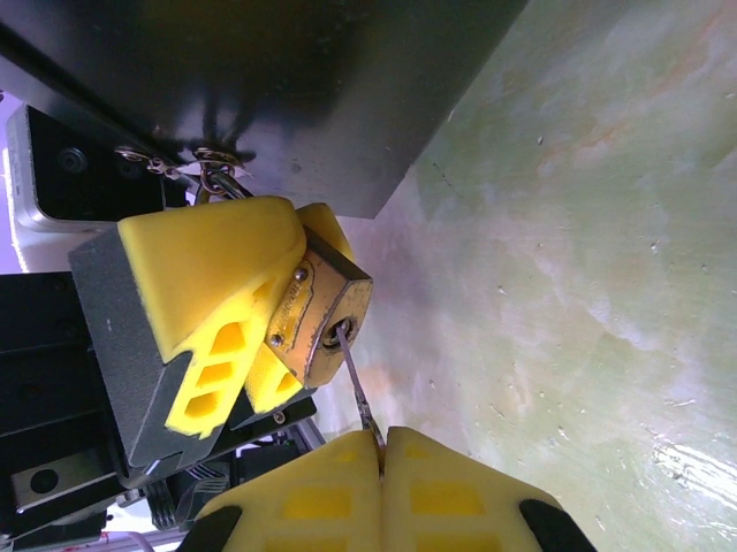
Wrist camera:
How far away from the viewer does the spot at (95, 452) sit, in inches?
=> 4.9 inches.
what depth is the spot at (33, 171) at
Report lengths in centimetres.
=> 13.7 centimetres.
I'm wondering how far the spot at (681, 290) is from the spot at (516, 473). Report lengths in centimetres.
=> 9.3 centimetres.
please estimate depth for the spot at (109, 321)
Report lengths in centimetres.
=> 10.4 centimetres.
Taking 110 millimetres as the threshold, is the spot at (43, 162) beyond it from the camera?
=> Yes.
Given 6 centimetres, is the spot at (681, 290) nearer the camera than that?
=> No.
